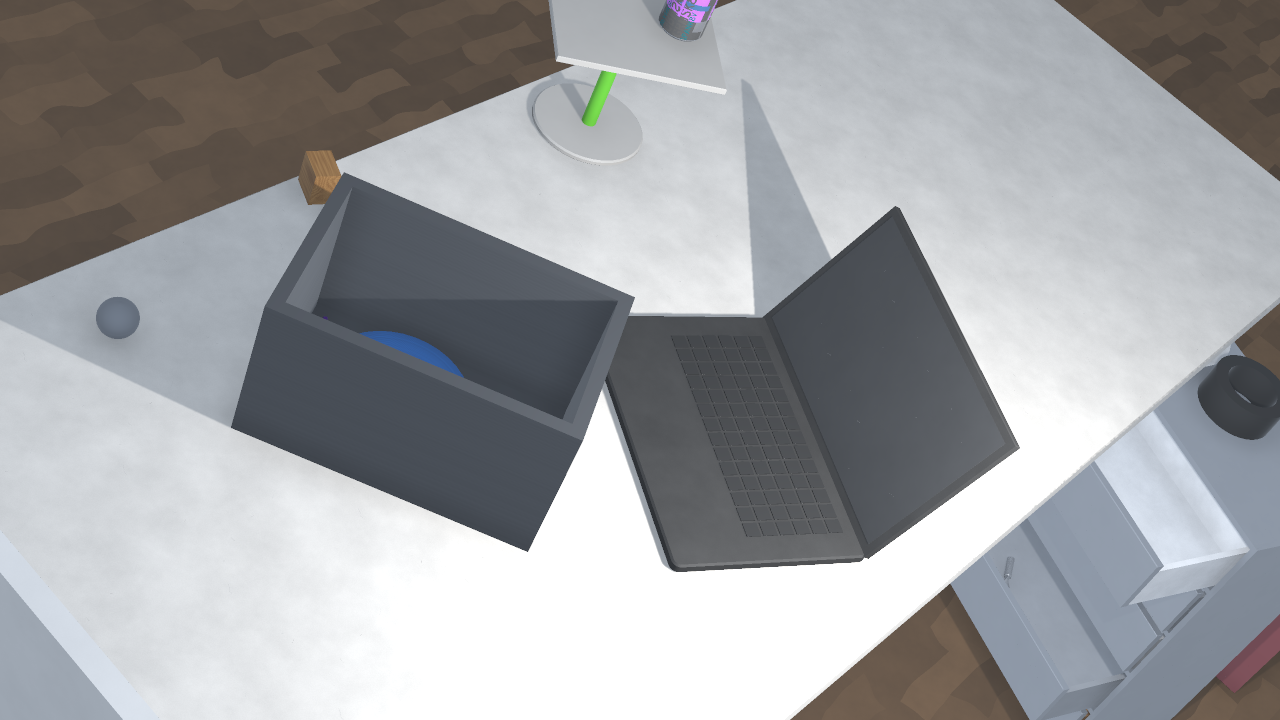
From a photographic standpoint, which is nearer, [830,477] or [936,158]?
[830,477]

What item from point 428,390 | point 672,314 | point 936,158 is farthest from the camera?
point 936,158

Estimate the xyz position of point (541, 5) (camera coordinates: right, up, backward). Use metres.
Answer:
(-0.192, 0.689, -3.557)

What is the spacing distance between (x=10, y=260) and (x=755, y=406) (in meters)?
1.315

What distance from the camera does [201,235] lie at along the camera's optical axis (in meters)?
1.849

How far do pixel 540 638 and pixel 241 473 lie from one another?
1.024 feet

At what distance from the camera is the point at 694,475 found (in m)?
1.841

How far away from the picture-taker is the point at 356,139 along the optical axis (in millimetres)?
3125

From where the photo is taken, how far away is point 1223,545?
250.6 cm

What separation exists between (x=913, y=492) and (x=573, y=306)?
0.390 meters

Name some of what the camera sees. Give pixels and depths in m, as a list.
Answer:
- block (318, 176): 1.901 m
- laptop (808, 415): 1.949 m

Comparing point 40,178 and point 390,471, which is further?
point 40,178

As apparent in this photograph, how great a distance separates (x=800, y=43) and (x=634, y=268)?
561 mm

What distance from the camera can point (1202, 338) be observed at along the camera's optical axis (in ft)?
7.554

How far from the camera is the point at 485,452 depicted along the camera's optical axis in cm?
164.4

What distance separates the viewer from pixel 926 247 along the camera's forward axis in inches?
88.04

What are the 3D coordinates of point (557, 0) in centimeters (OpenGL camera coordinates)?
(-9.1, 39.7, -202.0)

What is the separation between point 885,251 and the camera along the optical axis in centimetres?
193.8
